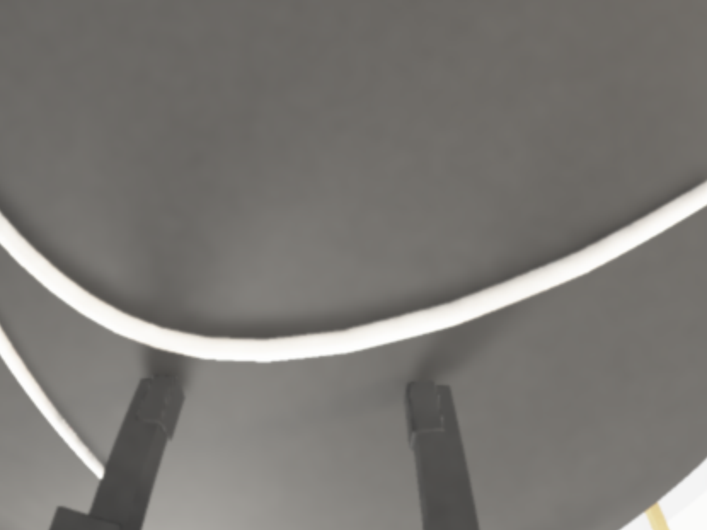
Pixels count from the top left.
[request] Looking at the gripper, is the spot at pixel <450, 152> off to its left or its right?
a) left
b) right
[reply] b) right
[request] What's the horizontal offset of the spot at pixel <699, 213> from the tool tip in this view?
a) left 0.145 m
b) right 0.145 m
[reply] b) right 0.145 m
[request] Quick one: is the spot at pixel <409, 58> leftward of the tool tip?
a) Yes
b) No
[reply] b) No
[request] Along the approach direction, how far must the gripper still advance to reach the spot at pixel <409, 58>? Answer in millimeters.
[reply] 5 mm
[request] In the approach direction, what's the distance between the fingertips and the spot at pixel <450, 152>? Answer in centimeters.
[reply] 0.5 cm
